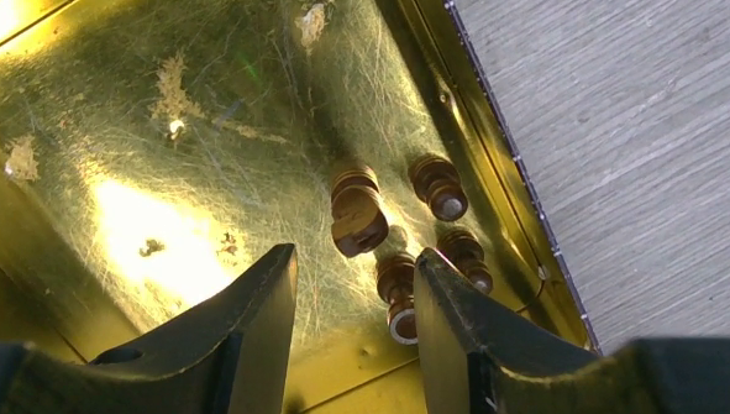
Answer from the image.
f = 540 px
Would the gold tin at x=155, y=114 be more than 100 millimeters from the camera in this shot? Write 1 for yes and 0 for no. 1
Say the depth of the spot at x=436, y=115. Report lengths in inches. 7 inches
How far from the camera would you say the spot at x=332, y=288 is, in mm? 201 millimeters
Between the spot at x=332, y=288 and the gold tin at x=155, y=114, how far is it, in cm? 9 centimeters
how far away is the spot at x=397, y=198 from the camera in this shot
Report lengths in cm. 19 centimeters
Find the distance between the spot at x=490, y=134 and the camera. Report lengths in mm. 180 millimeters
